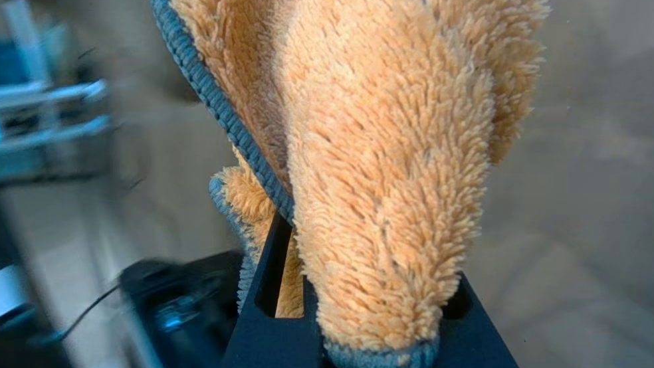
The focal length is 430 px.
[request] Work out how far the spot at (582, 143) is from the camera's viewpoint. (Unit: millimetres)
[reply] 274
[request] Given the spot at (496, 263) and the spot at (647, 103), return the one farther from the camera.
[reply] spot at (496, 263)
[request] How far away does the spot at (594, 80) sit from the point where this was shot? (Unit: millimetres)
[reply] 259
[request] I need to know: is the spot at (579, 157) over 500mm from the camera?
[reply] No.
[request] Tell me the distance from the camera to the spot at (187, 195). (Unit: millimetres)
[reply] 842
